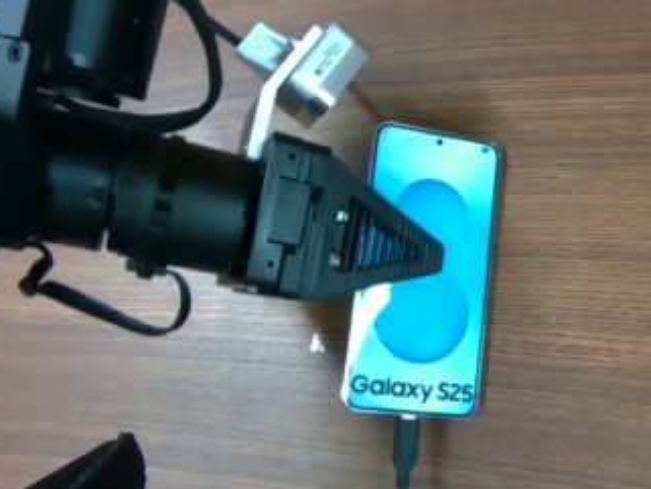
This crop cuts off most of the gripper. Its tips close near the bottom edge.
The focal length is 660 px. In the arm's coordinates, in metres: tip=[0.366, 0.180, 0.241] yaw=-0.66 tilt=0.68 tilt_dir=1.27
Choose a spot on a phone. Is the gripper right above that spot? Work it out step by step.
Phone: at (414, 358)
Going straight down, the gripper lands at: (556, 399)
Gap right in the picture ≈ -0.069 m
Gap up in the picture ≈ 0.020 m
Picture right, in the arm's axes = (cos(yaw), sin(yaw)) = (cos(-0.66), sin(-0.66)) = (0.790, -0.613)
Picture up, in the arm's axes = (-sin(yaw), cos(yaw)) = (0.613, 0.790)
Move = gap right × picture right + gap up × picture up = -0.069 × (0.790, -0.613) + 0.020 × (0.613, 0.790) = (-0.042, 0.058) m
Goal = tip + move = (0.366, 0.180) + (-0.042, 0.058) = (0.324, 0.238) m
Length of the move = √((-0.042)² + 0.058²) = 0.072 m
Lined up (within 0.02 m)? 0.072 ≥ 0.02, so no
